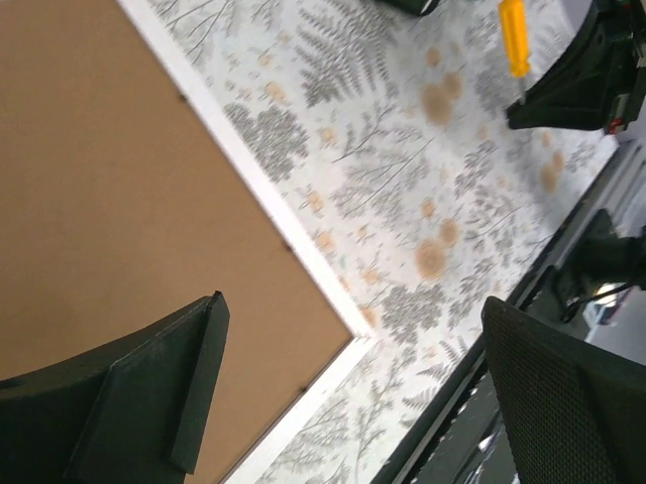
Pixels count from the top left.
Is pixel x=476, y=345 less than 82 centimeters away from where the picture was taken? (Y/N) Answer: Y
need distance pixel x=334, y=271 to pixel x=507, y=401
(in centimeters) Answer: roughly 26.4 centimeters
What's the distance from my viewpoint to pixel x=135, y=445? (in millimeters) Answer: Approximately 91 millimeters.
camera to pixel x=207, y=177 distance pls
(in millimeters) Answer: Around 307 millimeters.
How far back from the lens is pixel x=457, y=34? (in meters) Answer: 0.501 meters or so.
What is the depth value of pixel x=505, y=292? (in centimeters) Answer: It's 49.7 centimeters away.
